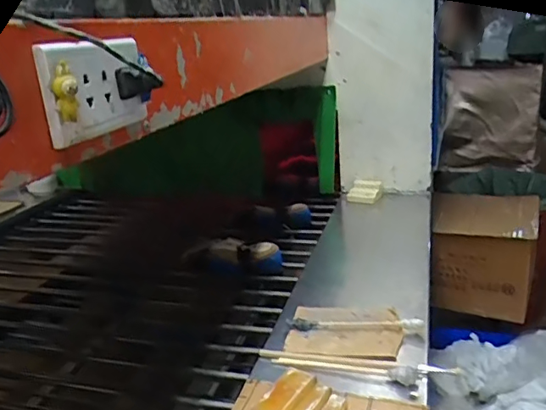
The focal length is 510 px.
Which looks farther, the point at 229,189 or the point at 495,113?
the point at 495,113

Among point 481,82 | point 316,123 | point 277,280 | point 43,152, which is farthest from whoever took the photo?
point 481,82

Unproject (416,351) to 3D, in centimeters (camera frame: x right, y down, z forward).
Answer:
(21.5, 21.9, 76.8)

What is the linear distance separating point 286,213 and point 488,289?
652 millimetres

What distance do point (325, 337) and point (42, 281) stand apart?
722 millimetres

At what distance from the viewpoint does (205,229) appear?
142.3cm

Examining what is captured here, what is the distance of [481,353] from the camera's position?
1476 millimetres

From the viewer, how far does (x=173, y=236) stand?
140.8 centimetres

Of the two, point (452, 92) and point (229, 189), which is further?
point (452, 92)

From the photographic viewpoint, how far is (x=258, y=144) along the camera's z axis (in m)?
1.608

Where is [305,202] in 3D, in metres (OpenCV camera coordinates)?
(0.094, -0.006, 1.480)

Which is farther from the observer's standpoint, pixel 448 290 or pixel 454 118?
pixel 454 118

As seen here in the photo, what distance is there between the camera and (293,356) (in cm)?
73.6

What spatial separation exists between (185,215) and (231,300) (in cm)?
40.8

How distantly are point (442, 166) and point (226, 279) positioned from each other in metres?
1.638

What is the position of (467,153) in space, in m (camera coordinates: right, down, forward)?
(0.917, -0.242, 2.414)

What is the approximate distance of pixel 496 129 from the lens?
7.538ft

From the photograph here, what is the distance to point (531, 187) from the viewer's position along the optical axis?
8.580 ft

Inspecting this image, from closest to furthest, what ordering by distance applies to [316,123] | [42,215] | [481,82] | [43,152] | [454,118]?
[43,152] → [316,123] → [42,215] → [481,82] → [454,118]

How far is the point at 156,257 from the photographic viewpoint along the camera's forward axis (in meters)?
1.197

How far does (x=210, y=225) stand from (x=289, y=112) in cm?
39.3

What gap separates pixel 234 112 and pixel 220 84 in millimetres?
818

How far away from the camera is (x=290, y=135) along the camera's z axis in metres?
1.563
